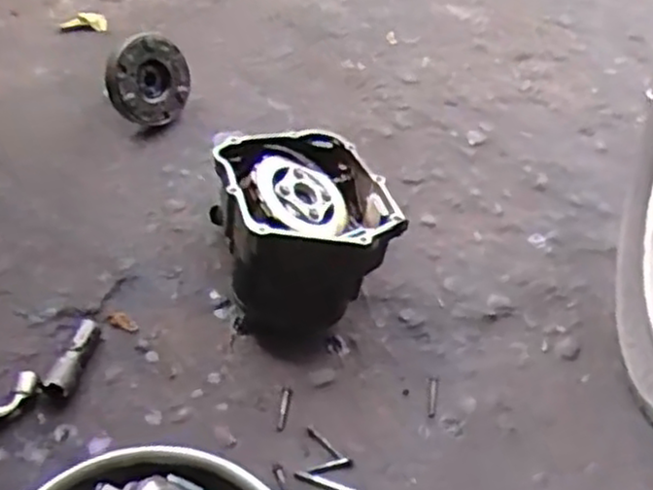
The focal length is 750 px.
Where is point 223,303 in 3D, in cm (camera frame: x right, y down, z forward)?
(-11.1, 6.4, 80.9)

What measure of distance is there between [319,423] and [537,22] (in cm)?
76.5

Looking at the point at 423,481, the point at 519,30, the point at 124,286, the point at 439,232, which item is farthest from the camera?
the point at 519,30

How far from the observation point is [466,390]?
792mm

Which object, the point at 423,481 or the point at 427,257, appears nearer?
the point at 423,481

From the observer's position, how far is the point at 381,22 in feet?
3.675

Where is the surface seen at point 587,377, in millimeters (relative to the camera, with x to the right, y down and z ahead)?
(280, 143, 815)

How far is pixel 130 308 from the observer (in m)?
0.794

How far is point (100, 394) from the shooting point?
2.399 feet

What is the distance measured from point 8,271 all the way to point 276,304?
0.300 meters

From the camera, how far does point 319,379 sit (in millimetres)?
774

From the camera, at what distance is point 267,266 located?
700 millimetres

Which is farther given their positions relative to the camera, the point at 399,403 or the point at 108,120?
the point at 108,120

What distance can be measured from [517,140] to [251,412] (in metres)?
0.526

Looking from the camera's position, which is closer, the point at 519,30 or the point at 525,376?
the point at 525,376

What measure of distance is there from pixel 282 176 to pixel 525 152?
38.6 cm

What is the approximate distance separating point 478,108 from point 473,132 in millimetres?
50

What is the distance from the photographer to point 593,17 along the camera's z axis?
123.0cm

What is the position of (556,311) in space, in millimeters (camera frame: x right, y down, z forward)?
(262, 76, 865)

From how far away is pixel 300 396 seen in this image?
758 mm

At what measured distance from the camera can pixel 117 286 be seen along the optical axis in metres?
0.809

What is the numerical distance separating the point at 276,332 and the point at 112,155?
1.009ft

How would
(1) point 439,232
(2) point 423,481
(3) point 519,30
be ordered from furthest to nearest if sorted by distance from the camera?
(3) point 519,30
(1) point 439,232
(2) point 423,481
